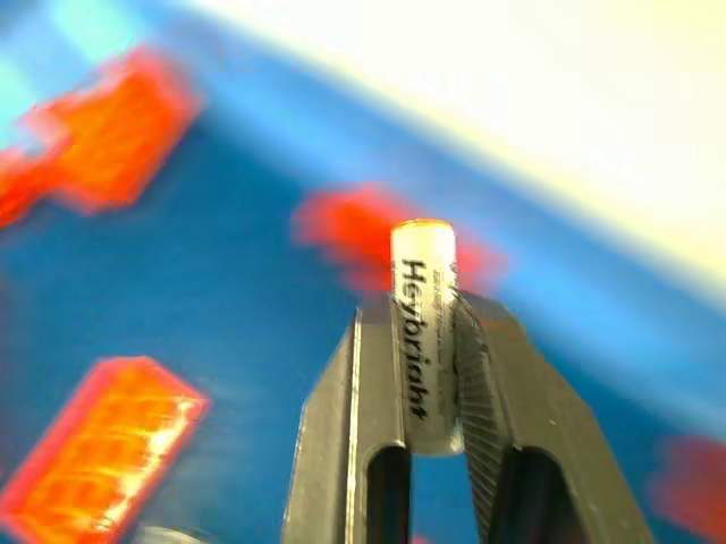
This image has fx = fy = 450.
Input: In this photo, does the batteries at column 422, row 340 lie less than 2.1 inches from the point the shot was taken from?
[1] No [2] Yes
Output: [1]
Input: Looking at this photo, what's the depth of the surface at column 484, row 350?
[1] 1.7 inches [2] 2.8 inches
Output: [2]
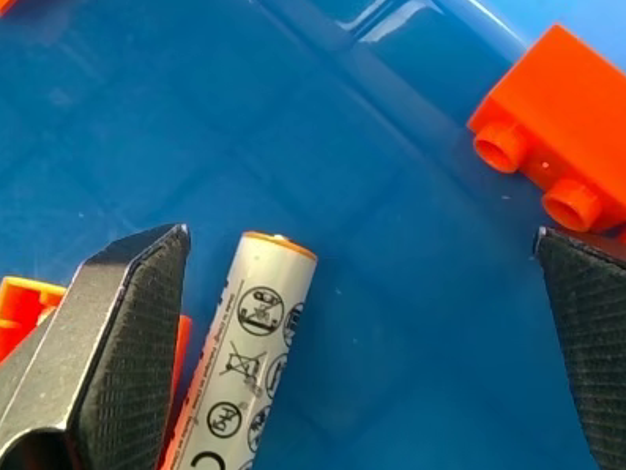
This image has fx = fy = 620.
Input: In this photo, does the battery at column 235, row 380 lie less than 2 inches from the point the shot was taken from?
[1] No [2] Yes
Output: [1]
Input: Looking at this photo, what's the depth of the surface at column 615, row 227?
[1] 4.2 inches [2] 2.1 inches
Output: [1]
